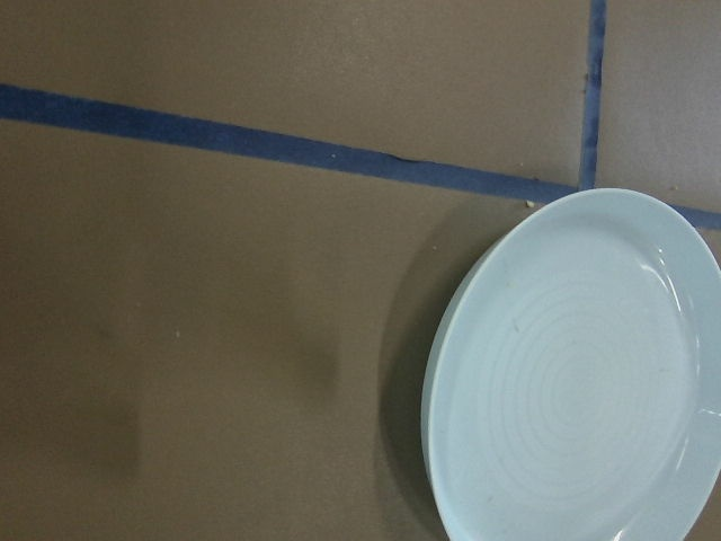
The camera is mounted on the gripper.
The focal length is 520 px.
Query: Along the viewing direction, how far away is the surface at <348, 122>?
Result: approximately 8 inches
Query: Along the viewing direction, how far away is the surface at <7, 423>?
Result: approximately 6 inches
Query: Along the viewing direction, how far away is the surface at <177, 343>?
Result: approximately 7 inches
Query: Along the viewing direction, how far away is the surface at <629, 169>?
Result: approximately 10 inches
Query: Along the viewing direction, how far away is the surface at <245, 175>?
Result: approximately 7 inches
